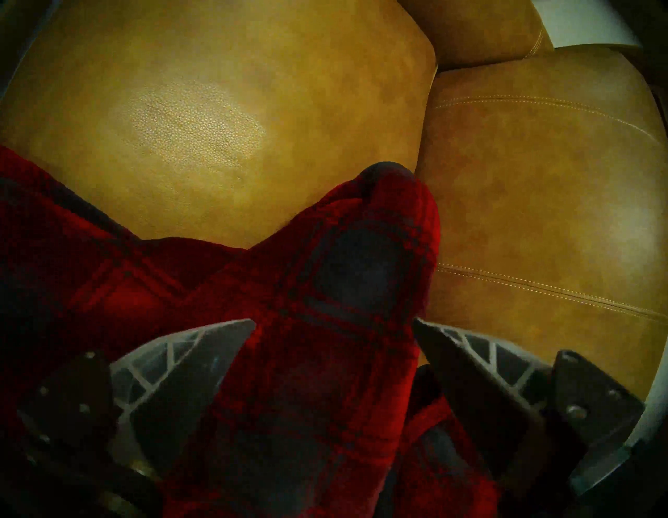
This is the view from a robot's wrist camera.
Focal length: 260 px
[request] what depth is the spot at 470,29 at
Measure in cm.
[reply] 34.3 centimeters
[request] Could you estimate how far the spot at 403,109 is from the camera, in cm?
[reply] 33.6 centimeters
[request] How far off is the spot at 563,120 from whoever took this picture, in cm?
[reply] 29.9 centimeters
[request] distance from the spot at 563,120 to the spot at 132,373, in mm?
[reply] 520 millimeters
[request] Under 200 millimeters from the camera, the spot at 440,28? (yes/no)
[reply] no
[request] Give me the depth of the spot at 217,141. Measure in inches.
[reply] 8.2 inches
